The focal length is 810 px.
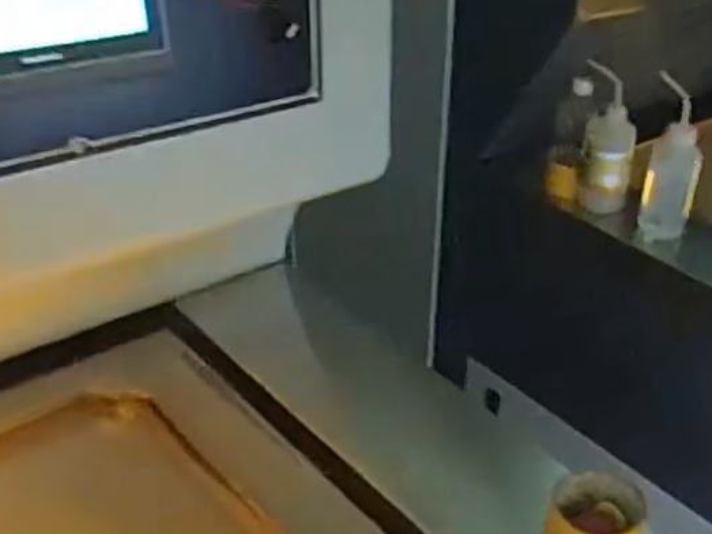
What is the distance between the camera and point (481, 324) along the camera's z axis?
1.488 meters

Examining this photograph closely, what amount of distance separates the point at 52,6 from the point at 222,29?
120 mm

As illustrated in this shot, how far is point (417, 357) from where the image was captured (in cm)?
157.9

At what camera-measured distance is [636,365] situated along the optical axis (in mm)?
1277

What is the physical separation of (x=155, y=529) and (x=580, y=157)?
31.14 inches

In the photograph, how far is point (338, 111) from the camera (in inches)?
32.41

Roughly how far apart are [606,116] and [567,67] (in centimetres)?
10.3

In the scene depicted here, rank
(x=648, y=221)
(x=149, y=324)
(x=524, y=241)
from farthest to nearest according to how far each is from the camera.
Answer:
(x=524, y=241) > (x=648, y=221) > (x=149, y=324)

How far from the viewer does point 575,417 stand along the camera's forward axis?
1.389m

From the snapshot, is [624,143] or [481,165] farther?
[481,165]

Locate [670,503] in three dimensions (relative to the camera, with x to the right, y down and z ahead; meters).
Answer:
(0.505, 0.380, 1.233)

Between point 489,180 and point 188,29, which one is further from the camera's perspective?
point 489,180

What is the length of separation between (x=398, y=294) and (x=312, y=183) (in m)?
0.728

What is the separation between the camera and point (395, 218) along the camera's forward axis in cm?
151.5

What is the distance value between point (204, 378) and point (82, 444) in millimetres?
198

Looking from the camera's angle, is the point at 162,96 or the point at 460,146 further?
the point at 460,146

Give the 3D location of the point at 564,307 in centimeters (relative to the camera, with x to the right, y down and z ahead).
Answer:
(36.0, 6.9, 136.3)

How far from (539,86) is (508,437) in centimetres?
64.6

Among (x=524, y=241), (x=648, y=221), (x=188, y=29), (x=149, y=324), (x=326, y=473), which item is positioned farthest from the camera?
(x=524, y=241)

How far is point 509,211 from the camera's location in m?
1.386

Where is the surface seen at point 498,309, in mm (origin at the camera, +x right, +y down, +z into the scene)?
(263, 78, 1463)

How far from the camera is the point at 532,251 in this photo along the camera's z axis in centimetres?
137.8

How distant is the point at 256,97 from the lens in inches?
27.49
